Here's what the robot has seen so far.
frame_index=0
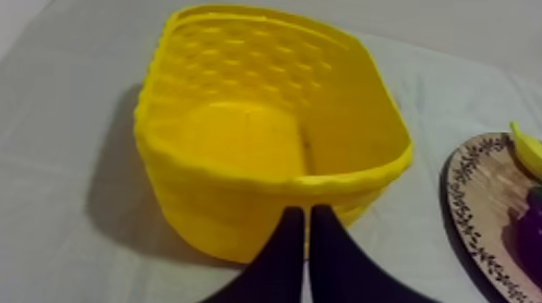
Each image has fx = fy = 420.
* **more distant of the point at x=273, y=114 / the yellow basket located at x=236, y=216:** the point at x=273, y=114
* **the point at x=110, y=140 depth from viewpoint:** 39.2 centimeters
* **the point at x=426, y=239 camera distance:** 37.5 centimeters
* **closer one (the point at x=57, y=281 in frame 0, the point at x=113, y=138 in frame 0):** the point at x=57, y=281 in frame 0
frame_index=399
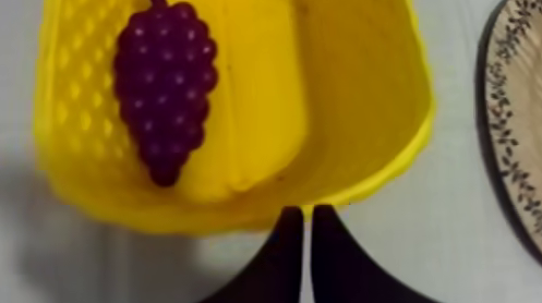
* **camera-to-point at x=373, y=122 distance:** 24.1 centimeters
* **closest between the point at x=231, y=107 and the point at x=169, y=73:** the point at x=169, y=73
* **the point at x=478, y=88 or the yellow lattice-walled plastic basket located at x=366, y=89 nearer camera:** the yellow lattice-walled plastic basket located at x=366, y=89
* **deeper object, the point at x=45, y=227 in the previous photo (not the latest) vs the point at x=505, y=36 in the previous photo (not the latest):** the point at x=505, y=36 in the previous photo (not the latest)
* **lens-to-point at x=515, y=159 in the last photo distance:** 29.5 centimeters
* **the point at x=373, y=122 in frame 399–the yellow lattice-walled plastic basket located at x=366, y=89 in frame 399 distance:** 2.2 centimeters
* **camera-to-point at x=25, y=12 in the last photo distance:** 30.6 centimeters
